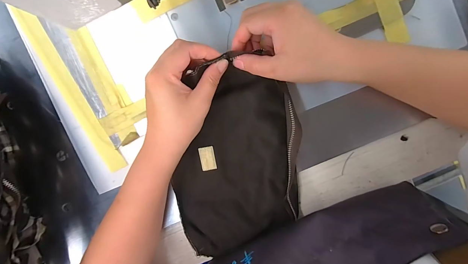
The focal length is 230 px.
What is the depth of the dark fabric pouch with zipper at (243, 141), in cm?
27.8
